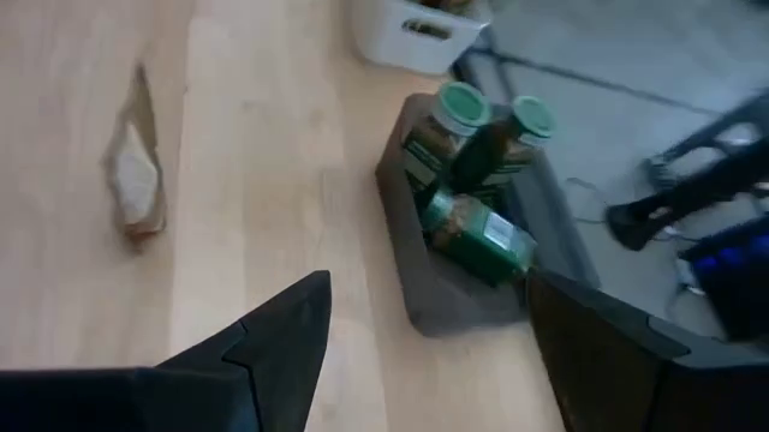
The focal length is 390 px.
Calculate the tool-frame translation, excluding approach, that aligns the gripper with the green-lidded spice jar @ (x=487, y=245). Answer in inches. Shift 2.9 in to the right and 3.1 in down.
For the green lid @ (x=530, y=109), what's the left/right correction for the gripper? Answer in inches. 4.3 in to the right, roughly.
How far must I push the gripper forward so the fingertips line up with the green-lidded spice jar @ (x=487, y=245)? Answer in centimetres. I'd say 20.1 cm.
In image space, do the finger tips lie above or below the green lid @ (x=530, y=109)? The finger tips appear below the green lid @ (x=530, y=109) in the image.
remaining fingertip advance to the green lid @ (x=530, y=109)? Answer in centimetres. 23.9 cm forward.
